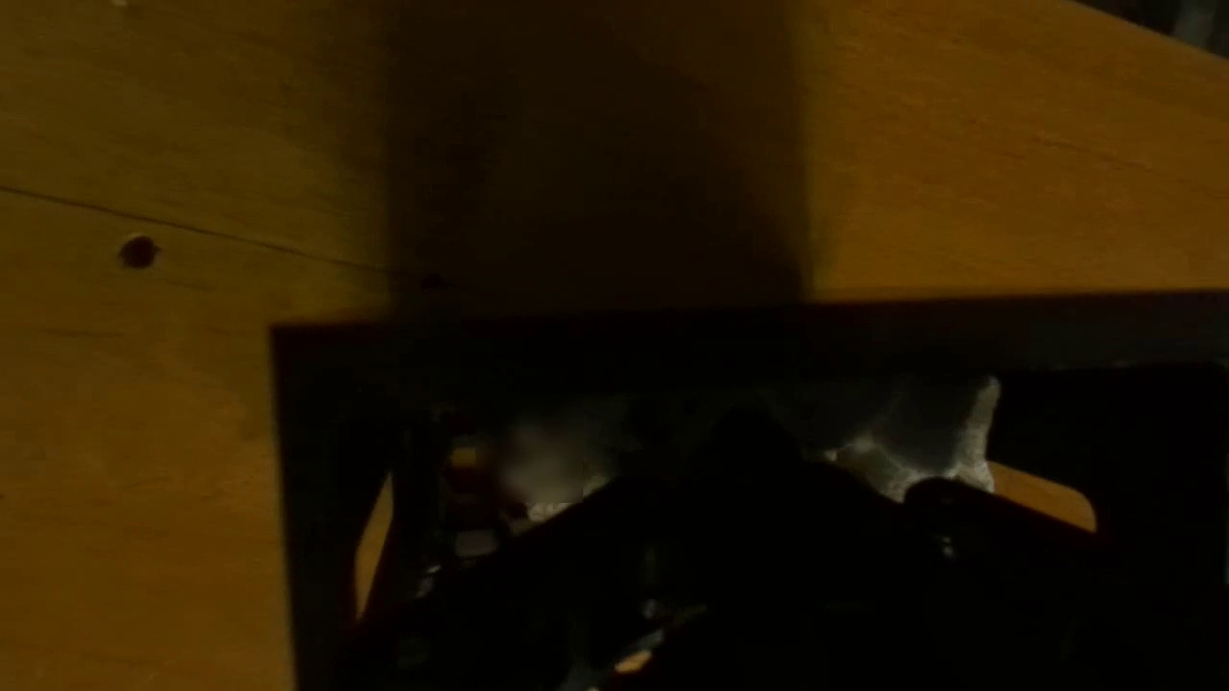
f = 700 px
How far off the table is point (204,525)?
0 millimetres
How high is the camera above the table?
215 millimetres
